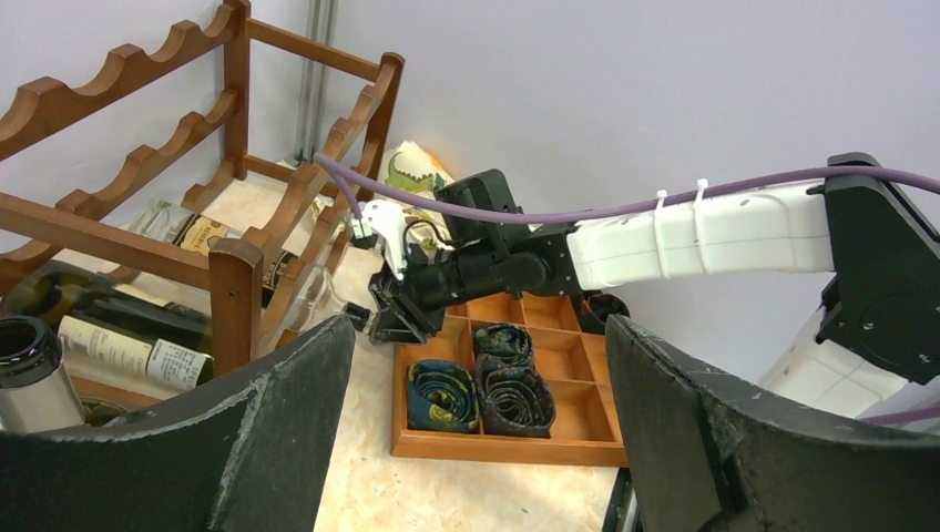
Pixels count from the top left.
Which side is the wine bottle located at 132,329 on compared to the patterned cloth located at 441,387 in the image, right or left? Left.
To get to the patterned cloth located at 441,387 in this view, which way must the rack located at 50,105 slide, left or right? Right.
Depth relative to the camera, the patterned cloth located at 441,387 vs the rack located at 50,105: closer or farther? Farther.
